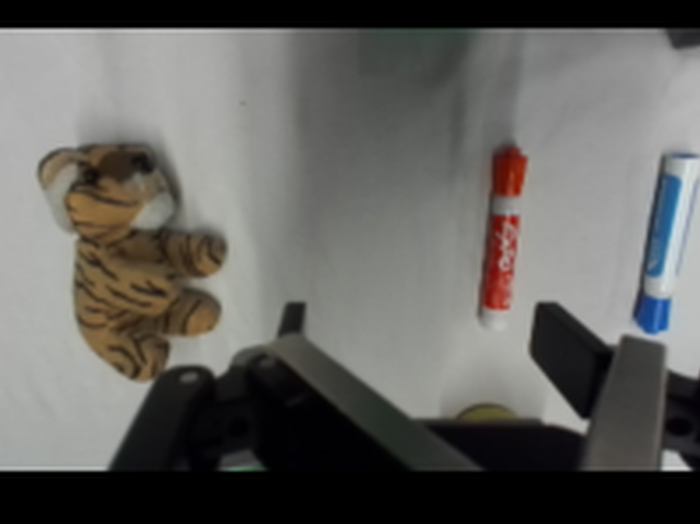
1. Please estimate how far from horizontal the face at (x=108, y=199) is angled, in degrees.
14
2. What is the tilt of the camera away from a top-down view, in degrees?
20
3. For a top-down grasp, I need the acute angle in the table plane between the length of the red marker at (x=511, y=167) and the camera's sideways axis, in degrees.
89
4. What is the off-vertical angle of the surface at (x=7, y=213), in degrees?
90
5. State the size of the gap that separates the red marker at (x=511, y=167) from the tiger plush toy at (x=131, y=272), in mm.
179
